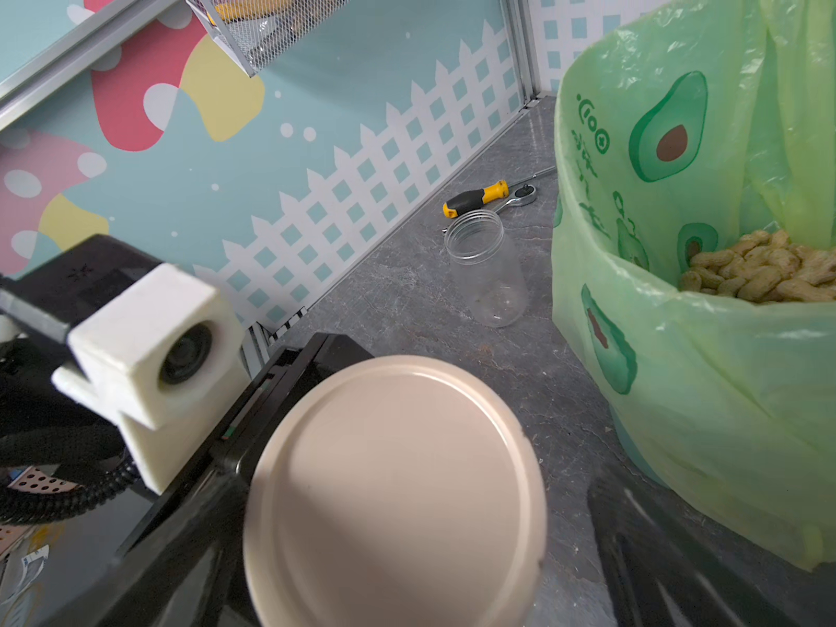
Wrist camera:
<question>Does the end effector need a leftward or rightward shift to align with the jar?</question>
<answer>Pretty sure it's right.</answer>
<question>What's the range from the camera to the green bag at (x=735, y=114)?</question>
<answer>Looks like 0.219 m.</answer>
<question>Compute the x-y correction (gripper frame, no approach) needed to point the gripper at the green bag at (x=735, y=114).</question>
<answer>Move 0.202 m right and 0.089 m up.</answer>
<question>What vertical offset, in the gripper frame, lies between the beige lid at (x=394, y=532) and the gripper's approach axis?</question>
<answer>Shift 0.005 m down to line up.</answer>
